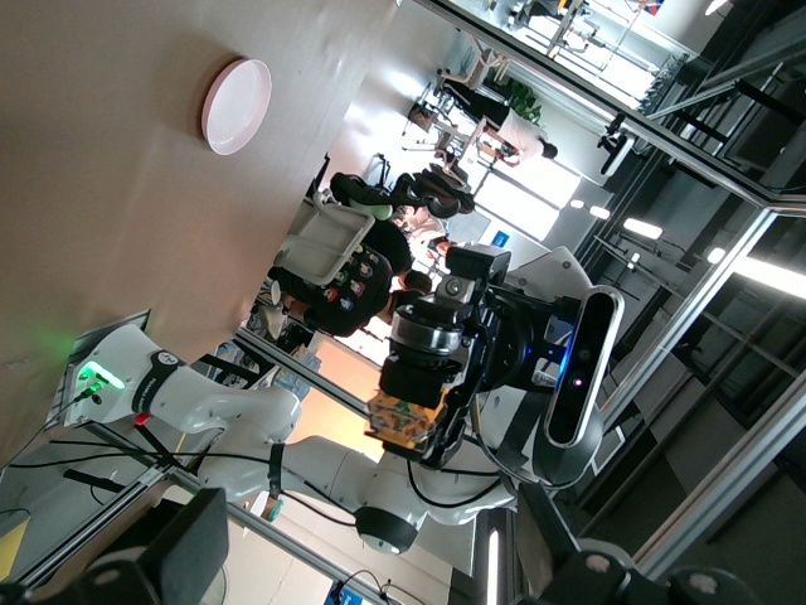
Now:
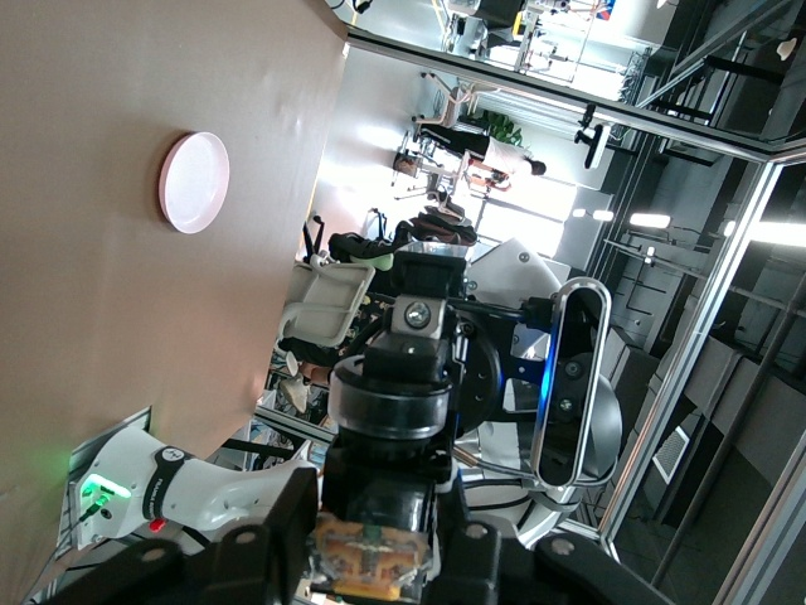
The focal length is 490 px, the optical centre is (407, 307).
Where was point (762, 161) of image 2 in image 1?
[760, 206]
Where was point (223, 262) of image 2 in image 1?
[242, 187]
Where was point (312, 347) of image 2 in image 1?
[299, 281]
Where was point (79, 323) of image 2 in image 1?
[108, 221]
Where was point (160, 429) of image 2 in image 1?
[154, 331]
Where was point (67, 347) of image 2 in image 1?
[93, 241]
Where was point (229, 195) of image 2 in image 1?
[262, 124]
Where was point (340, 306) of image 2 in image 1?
[334, 248]
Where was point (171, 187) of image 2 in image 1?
[215, 107]
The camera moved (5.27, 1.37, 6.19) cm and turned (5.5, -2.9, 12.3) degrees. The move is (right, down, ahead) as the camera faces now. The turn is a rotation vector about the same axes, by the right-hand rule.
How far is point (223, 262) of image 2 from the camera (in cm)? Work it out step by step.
Same point in image 1: (242, 187)
Lens distortion: small
Corrected for the turn = (242, 187) rotated by (-5.5, 2.9, -12.3) degrees = (255, 271)
Disparity in x = 255 − 223 = 32 px
Pixels from centre = 255 − 407 = -152 px
Depth = (focal length × move right − pixels from centre × move ahead) ÷ disparity = (490 × 5.27 − (-152) × 6.19) ÷ 32 = (2582.3 − (-940.88)) ÷ 32 = 3523.18 ÷ 32 = 110.1 cm
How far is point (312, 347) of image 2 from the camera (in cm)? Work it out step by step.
Same point in image 1: (299, 281)
Lens distortion: small
Corrected for the turn = (299, 281) rotated by (-5.5, 2.9, -12.3) degrees = (326, 349)
Disparity in x = 326 − 312 = 14 px
Pixels from centre = 326 − 407 = -81 px
Depth = (focal length × move right − pixels from centre × move ahead) ÷ disparity = (490 × 5.27 − (-81) × 6.19) ÷ 14 = (2582.3 − (-501.39)) ÷ 14 = 3083.69 ÷ 14 = 220.3 cm
